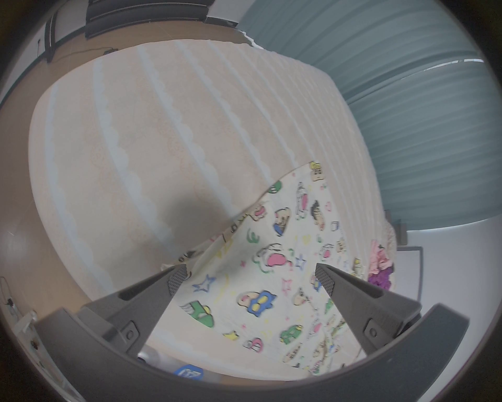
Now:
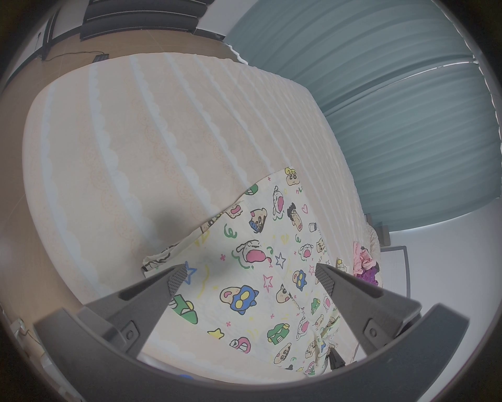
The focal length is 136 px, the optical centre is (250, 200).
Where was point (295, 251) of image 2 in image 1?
[315, 252]
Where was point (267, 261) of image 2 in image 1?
[287, 264]
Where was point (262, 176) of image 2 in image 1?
[286, 171]
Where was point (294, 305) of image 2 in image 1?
[310, 307]
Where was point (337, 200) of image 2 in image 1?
[359, 196]
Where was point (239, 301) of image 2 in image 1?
[256, 305]
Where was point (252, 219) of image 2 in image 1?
[276, 221]
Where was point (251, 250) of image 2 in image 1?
[273, 254]
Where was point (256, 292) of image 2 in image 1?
[274, 296]
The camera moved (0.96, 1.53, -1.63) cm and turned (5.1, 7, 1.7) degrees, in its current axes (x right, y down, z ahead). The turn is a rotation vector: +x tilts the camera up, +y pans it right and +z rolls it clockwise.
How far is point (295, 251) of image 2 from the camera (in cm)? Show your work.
Same point in image 1: (315, 252)
Lens distortion: too large to triangulate
Depth ≈ 25.8 cm
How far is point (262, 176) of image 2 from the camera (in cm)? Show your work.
Same point in image 1: (286, 171)
Lens distortion: small
Without the rotation = (286, 171) rotated by (-5.1, -7, -1.7) degrees = (268, 183)
Disparity in y = 183 − 176 = 7 px, too small to triangulate
Depth ≈ 25.1 cm
